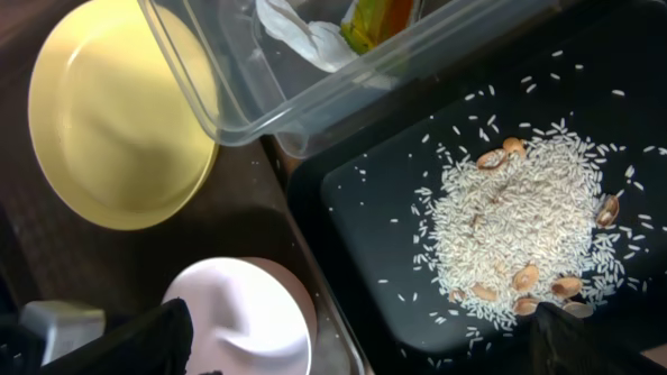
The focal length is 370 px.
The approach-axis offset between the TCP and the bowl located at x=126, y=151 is 22.8 centimeters.
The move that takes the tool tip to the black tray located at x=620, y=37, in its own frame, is 15.9 centimeters to the right, 7.0 centimeters up and 16.9 centimeters forward.
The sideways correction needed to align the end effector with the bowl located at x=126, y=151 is 20.0 centimeters to the left.
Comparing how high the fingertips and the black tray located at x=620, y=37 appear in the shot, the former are lower.
